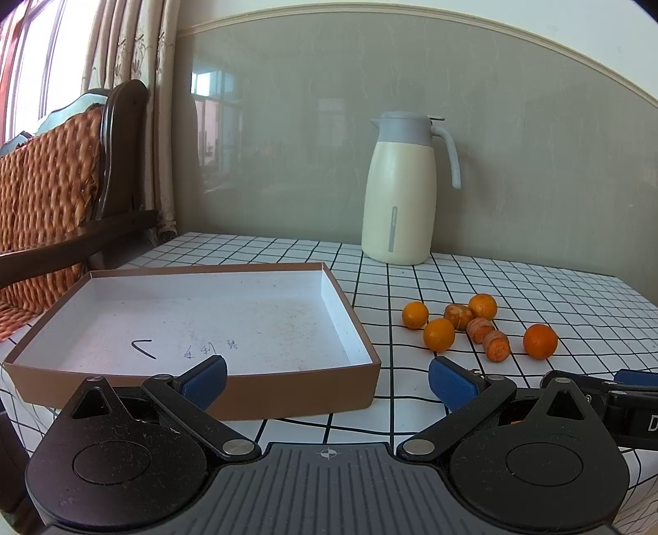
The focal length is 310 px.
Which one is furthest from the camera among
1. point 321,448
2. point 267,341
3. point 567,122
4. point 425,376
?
point 567,122

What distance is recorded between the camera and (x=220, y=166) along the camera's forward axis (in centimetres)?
65.5

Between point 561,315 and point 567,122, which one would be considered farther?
point 567,122

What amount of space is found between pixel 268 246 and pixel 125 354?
0.384 meters

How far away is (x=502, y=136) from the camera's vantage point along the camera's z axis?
529 millimetres

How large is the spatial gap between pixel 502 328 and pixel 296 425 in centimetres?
28.1

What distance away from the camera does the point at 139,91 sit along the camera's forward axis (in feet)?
1.700

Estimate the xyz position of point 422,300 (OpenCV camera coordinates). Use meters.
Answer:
(0.130, 0.022, 0.411)

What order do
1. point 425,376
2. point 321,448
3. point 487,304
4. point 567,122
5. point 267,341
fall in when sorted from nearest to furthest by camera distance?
point 321,448, point 425,376, point 267,341, point 487,304, point 567,122

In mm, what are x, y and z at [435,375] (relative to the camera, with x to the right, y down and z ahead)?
(48, 40, 127)

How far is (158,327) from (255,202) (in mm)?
439

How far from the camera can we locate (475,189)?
1.910 ft

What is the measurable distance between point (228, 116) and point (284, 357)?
0.593 m

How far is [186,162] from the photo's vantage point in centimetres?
66.1

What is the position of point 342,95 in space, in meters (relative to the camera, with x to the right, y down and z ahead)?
(0.030, -0.396, 0.559)

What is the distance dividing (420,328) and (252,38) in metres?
0.708

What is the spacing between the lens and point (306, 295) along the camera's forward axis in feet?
1.278

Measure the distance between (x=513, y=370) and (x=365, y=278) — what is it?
10.43 inches

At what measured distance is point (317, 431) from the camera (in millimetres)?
204

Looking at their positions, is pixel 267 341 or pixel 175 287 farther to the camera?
pixel 175 287

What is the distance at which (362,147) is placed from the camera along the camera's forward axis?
1.948 ft

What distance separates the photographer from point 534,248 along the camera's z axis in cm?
59.8

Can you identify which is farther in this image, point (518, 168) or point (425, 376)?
point (518, 168)
